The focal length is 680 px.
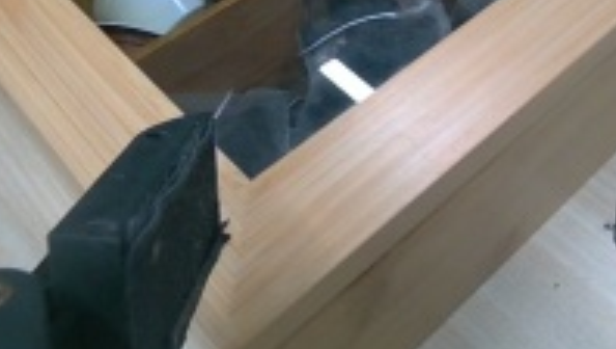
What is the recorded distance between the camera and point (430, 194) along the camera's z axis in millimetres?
127

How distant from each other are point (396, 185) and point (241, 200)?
28mm

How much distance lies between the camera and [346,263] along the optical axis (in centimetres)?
11.9

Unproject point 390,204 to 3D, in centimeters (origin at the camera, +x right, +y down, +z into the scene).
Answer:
(1.5, 0.5, 12.2)

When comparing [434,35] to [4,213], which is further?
[4,213]

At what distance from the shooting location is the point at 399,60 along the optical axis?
18.2 centimetres

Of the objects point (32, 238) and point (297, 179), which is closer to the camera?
point (297, 179)

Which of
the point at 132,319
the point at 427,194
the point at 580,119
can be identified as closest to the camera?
the point at 132,319

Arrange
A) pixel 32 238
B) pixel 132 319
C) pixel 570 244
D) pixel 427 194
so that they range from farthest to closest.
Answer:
pixel 32 238, pixel 570 244, pixel 427 194, pixel 132 319

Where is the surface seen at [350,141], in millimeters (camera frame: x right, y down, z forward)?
(8, -6, 131)

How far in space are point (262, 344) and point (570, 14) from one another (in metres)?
0.096

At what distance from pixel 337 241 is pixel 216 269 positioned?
0.069 feet

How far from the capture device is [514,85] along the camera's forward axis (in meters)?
0.135

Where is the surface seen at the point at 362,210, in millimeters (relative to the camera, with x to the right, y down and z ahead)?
(10, 6, 122)

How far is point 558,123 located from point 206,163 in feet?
0.329

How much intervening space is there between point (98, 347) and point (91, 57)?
0.093 metres

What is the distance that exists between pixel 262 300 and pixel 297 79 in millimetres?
101

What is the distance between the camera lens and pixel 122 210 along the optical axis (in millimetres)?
72

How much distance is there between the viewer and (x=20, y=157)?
0.249m

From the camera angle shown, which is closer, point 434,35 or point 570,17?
point 570,17

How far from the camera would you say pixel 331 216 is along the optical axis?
121 mm

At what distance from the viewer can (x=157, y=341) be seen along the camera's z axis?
0.250 ft

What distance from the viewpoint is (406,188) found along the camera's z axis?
12.3 centimetres
